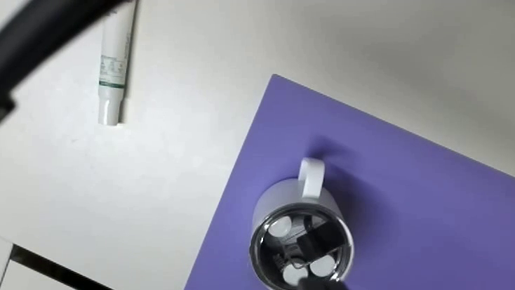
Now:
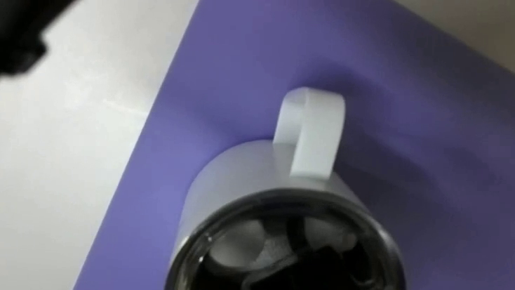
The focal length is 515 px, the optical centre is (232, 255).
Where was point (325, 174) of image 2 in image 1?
[317, 196]
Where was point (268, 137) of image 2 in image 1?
[295, 177]
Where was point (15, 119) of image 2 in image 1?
[167, 175]
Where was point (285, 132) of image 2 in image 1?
[302, 175]
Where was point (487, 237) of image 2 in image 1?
[420, 222]
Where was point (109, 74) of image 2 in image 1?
[214, 150]
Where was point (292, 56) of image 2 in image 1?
[305, 136]
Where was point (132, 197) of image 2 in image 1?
[225, 211]
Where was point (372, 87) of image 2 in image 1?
[347, 148]
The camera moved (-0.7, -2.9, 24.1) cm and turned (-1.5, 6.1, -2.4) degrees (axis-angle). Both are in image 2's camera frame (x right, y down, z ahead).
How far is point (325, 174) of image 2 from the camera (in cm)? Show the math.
In image 1: (317, 196)
Lens distortion: small
Corrected for the turn = (317, 196) rotated by (1.5, -6.1, 2.4) degrees = (264, 186)
Disparity in x = 264 - 325 = -61 px
Pixels from centre = 264 - 232 = 32 px
Depth = (focal length × move right - pixels from centre × move ahead) / disparity = (515 × (-0.7) - 32 × 24.1) / (-61) = (-360.5 - 771.2) / (-61) = -1131.7 / (-61) = 18.6 cm
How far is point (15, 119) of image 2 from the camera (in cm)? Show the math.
In image 1: (167, 175)
Lens distortion: small
Corrected for the turn = (167, 175) rotated by (1.5, -6.1, 2.4) degrees = (114, 156)
Disparity in x = 114 - 15 = 99 px
Pixels from centre = 114 - 232 = -118 px
Depth = (focal length × move right - pixels from centre × move ahead) / disparity = (515 × (-0.7) - (-118) × 24.1) / 99 = (-360.5 - (-2843.8)) / 99 = 2483.3 / 99 = 25.1 cm
